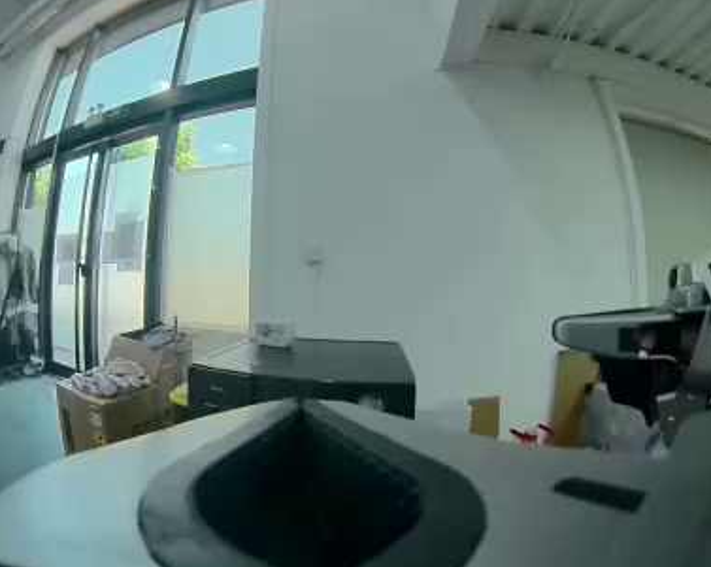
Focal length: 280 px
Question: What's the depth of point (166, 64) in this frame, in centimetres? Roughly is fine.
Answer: 190 centimetres.

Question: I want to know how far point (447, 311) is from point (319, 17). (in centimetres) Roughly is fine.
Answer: 208 centimetres.

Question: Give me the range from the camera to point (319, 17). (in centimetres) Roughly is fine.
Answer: 149 centimetres.

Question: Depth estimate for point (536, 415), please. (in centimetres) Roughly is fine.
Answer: 148 centimetres.

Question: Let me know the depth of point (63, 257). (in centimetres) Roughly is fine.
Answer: 195 centimetres.

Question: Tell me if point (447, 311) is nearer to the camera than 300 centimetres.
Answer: Yes.

